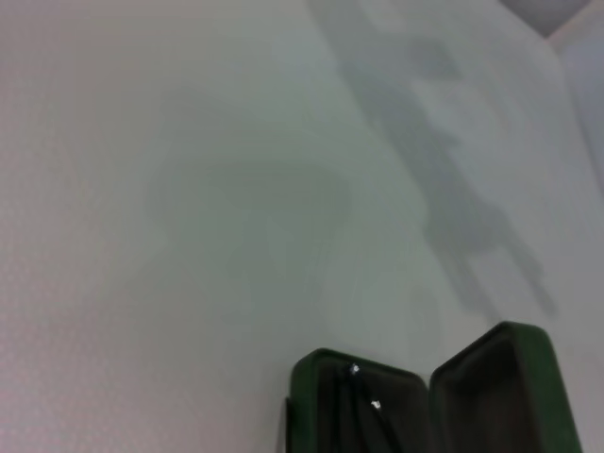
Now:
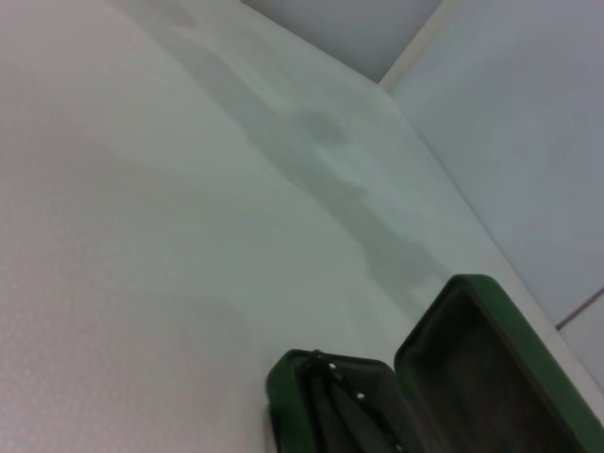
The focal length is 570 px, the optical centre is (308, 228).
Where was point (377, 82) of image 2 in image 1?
[546, 37]
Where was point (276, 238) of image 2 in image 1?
[353, 219]
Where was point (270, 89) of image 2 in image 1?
[404, 41]
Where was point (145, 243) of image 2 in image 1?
[213, 213]
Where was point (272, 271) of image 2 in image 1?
[336, 255]
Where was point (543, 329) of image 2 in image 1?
out of view
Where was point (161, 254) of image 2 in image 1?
[226, 225]
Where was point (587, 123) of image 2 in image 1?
out of view
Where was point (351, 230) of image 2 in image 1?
[443, 217]
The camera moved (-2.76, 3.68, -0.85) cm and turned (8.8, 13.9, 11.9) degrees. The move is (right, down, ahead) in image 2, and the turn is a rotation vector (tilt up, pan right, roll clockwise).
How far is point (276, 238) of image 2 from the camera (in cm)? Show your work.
Same point in image 1: (353, 219)
Lens distortion: small
Corrected for the turn = (353, 219) rotated by (-8.8, -13.9, -11.9) degrees = (221, 312)
Parallax in y = 312 - 238 = 74 px
Pixels from centre = 312 - 228 = 84 px
Depth = (focal length · move down - pixels from centre · move ahead) / parallax = (570 · 3.68 - 84 · (-0.85)) / 74 = (2097.6 - (-71.4)) / 74 = 2169 / 74 = 29.3 cm
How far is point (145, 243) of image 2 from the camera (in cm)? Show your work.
Same point in image 1: (213, 213)
Lens distortion: small
Corrected for the turn = (213, 213) rotated by (-8.8, -13.9, -11.9) degrees = (69, 340)
Parallax in y = 340 - 243 = 97 px
Pixels from centre = 340 - 228 = 112 px
Depth = (focal length · move down - pixels from centre · move ahead) / parallax = (570 · 3.68 - 112 · (-0.85)) / 97 = (2097.6 - (-95.2)) / 97 = 2192.8 / 97 = 22.6 cm
